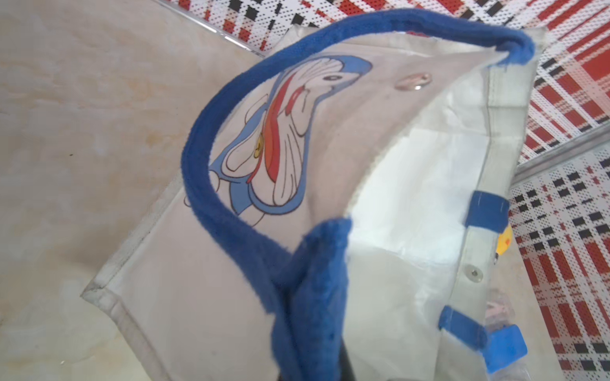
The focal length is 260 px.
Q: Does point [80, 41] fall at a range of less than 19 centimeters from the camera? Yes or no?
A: no
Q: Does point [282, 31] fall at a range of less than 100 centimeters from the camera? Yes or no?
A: yes
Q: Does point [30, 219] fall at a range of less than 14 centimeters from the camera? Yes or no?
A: no
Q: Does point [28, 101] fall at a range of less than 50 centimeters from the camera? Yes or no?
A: yes
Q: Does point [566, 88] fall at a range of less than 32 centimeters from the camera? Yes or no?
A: no
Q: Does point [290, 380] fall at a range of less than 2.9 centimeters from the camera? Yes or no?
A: no
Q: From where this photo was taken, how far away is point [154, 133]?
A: About 34.3 centimeters from the camera.
